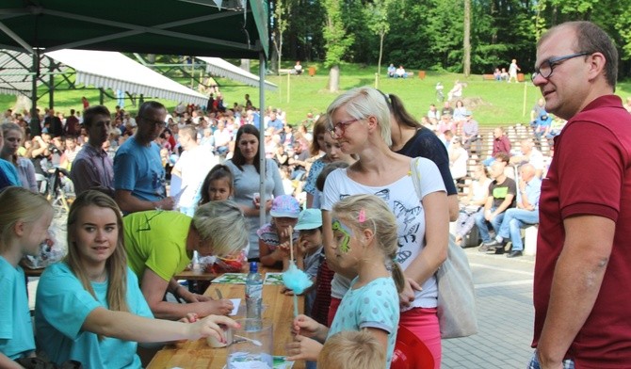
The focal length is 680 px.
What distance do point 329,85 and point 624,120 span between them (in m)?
40.5

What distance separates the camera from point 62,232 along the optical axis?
4.48 meters

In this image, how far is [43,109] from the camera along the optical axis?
31.1m

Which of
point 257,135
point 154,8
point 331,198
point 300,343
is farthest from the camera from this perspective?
point 257,135

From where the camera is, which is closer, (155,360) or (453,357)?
(155,360)

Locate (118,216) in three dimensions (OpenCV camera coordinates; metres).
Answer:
(-0.89, 0.14, 3.09)

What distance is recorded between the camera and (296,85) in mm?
44375

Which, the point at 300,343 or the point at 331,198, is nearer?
the point at 300,343

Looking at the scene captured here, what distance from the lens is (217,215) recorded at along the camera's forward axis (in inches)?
134

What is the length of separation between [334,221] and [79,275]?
115 cm

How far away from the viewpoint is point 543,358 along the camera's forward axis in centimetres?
202

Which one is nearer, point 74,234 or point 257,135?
point 74,234

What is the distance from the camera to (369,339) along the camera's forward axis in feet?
6.84

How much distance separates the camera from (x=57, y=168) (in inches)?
523

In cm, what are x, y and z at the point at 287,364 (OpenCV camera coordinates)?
(-11, 71, 269)

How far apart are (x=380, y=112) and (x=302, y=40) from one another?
5808 cm

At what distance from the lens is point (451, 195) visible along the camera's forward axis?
3.39 m

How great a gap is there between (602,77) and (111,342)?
2.17 m

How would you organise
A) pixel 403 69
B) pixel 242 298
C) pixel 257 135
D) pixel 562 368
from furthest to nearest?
pixel 403 69 → pixel 257 135 → pixel 242 298 → pixel 562 368

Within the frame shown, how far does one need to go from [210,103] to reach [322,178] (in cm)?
2611

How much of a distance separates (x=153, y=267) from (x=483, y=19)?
5903cm

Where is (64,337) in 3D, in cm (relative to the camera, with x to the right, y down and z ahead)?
(-106, 64, 287)

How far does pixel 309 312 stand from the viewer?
4.14 metres
